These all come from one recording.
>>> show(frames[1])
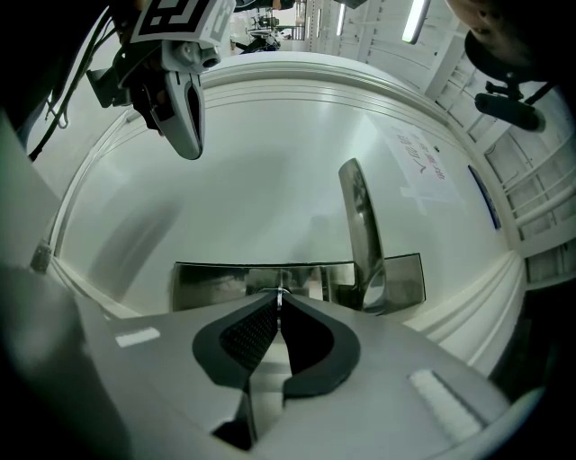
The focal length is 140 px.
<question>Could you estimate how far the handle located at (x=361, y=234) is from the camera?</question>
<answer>9.7cm.</answer>
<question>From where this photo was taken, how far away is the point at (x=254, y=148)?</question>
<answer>21.6cm.</answer>
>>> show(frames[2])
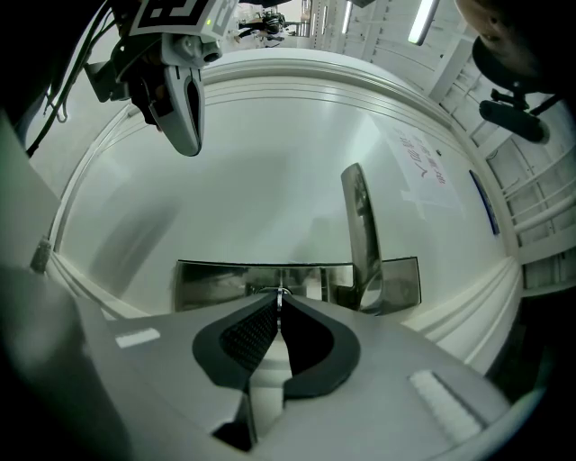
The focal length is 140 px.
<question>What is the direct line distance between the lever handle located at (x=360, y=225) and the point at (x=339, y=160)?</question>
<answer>16.1cm.</answer>
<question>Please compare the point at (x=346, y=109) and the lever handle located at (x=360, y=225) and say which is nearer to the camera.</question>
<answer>The lever handle located at (x=360, y=225).</answer>
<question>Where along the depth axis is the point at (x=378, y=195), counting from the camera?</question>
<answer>18.9cm.</answer>
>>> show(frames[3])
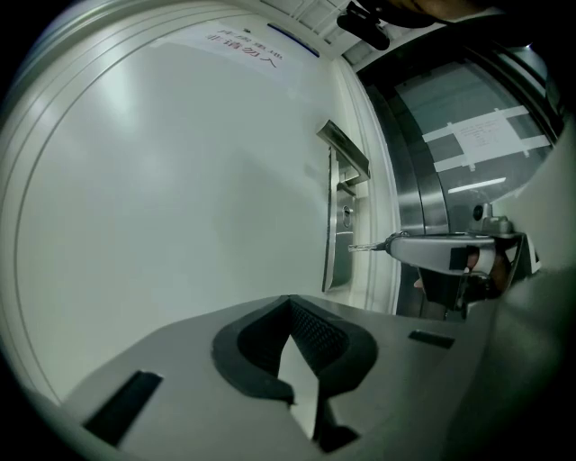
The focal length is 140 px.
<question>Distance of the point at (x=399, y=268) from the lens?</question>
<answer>27.4cm.</answer>
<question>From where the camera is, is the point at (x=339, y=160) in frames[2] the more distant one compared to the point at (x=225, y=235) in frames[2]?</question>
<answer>Yes.</answer>
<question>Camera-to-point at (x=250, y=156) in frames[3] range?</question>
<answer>15.2cm.</answer>
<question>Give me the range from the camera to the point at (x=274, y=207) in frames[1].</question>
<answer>17.3cm.</answer>
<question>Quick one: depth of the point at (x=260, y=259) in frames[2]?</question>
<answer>15.1cm.</answer>
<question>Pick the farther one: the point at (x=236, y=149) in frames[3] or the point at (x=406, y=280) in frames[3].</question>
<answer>The point at (x=406, y=280) in frames[3].</answer>
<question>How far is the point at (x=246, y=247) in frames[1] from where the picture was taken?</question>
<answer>15.3cm.</answer>
